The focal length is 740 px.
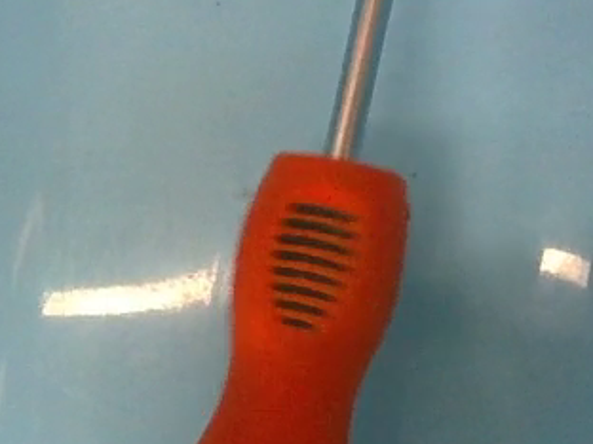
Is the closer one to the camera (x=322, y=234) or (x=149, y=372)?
(x=322, y=234)

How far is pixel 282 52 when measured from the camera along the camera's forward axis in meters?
0.13

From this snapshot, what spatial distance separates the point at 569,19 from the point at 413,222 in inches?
1.51

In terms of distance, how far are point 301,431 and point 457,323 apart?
47 millimetres

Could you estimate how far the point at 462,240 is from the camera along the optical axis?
12.5 cm

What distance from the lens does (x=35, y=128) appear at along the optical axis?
0.14 metres

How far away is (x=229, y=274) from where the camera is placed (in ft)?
0.43

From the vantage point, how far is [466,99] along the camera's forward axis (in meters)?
0.12

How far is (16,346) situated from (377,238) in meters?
0.08

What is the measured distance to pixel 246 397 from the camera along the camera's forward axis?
0.298 feet

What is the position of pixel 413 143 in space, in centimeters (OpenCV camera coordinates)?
(1.9, -1.3, 12.5)

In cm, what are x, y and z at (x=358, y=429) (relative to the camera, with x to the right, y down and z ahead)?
(1.1, 3.7, 12.9)

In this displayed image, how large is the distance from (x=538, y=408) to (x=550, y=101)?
1.96 inches

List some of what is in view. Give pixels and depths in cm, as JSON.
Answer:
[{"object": "red screwdriver", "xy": [278, 408], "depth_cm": 8.9}]

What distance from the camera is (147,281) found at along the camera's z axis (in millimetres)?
134

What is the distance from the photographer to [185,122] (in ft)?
0.43

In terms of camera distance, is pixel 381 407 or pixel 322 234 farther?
pixel 381 407
